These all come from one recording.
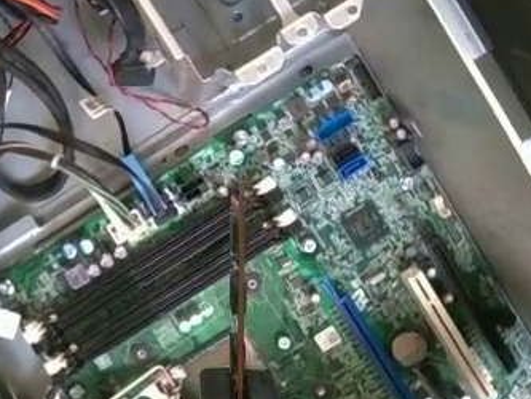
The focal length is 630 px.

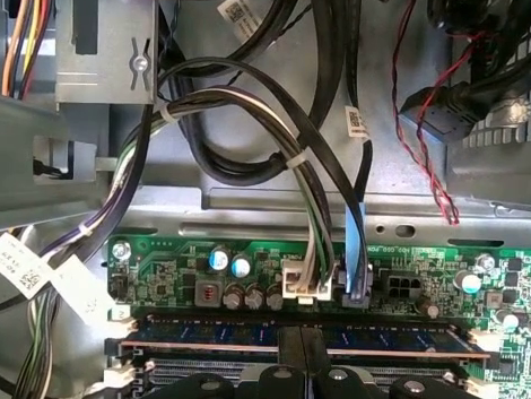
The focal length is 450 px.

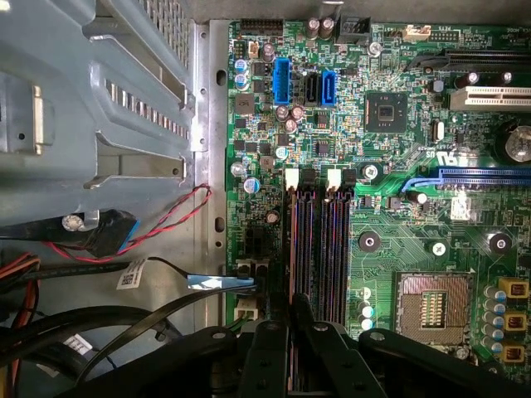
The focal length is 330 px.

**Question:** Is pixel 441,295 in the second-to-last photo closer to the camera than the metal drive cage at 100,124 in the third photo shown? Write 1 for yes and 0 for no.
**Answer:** 0

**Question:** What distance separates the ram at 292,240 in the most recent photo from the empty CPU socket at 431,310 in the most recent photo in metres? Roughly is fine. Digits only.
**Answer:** 0.09

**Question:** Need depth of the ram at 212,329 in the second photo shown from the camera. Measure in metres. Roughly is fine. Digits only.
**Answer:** 0.18

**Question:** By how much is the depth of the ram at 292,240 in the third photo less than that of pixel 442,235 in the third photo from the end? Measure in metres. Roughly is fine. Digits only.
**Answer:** 0.21

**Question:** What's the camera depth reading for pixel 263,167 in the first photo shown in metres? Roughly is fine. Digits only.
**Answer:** 0.35

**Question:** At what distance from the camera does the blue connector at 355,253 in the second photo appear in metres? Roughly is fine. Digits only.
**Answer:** 0.17

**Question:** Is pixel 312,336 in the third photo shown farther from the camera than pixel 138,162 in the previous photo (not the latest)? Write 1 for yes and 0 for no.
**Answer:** 0

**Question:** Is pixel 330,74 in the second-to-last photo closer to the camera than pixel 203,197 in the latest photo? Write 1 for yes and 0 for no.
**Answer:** 1

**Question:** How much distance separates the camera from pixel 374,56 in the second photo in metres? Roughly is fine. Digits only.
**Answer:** 0.20

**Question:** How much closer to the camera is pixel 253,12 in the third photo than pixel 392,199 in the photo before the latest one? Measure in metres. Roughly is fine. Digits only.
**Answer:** 0.03

